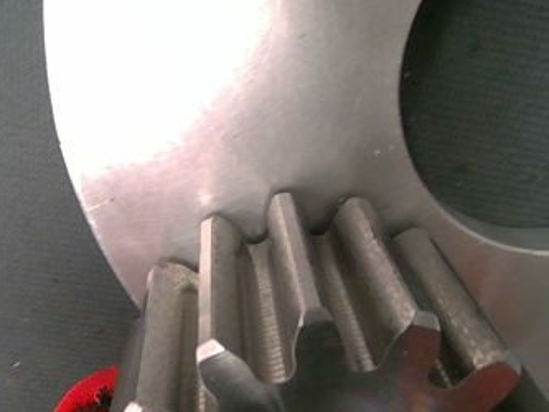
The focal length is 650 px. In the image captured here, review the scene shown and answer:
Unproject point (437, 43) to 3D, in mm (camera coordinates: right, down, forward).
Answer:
(21, -21, 87)

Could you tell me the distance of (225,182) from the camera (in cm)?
8.5

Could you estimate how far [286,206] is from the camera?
8.3 centimetres

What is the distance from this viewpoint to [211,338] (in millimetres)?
61

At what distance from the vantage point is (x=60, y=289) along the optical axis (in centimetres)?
10.0

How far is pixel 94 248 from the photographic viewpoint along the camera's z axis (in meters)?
0.097

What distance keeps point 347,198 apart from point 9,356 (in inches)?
2.47

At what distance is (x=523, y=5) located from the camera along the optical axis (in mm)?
88

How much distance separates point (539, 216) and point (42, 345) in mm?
82

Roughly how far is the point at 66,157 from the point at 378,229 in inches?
1.65

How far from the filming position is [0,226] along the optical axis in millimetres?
95

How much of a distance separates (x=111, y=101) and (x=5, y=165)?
2.2 centimetres

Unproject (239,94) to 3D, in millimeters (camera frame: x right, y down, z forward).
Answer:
(-4, -14, 81)

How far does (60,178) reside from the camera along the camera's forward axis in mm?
92

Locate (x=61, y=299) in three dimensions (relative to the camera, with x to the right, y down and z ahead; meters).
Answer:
(-0.034, 0.015, 0.101)

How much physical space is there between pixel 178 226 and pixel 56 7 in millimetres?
32

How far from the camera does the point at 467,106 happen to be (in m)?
0.092
